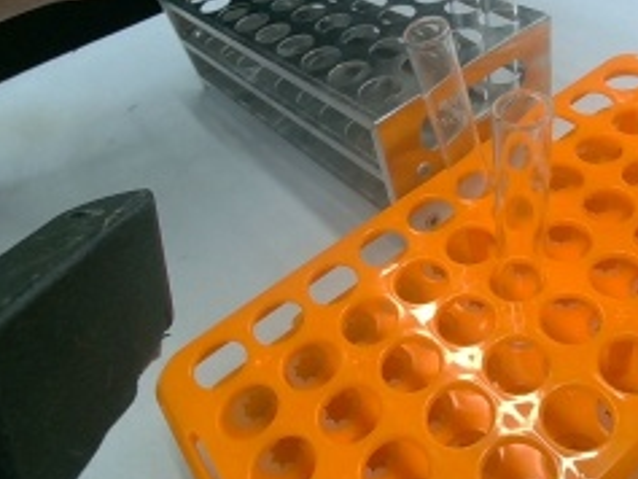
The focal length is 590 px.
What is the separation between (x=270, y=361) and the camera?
0.632 feet

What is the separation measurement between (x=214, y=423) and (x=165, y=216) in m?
0.185

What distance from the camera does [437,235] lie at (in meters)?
0.207

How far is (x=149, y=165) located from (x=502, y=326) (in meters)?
0.278

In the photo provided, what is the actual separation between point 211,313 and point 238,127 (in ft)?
0.498

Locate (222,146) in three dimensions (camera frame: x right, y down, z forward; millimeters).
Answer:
(-59, -59, 380)

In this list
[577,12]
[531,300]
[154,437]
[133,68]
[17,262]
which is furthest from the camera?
[133,68]

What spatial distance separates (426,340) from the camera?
0.180m

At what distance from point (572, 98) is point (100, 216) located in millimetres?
218

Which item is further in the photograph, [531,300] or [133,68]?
[133,68]

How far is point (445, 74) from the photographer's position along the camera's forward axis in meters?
0.177

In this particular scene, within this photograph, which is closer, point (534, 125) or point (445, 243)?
point (534, 125)

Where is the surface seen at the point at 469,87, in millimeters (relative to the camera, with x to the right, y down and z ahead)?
(65, -65, 242)

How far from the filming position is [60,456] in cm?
6.9

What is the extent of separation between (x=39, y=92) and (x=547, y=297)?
1.540 feet

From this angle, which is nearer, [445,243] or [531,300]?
[531,300]

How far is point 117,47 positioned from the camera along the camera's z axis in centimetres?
53.8

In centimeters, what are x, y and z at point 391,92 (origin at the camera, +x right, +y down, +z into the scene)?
(3.0, -6.1, 23.8)

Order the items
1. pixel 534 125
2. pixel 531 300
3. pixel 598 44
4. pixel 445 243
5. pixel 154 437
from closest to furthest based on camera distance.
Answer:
1. pixel 534 125
2. pixel 531 300
3. pixel 445 243
4. pixel 154 437
5. pixel 598 44

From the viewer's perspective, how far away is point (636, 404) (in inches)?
5.68

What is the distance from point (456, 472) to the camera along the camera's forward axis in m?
0.150

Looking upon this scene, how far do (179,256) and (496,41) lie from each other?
19.2cm

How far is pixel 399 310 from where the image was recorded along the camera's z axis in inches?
7.48
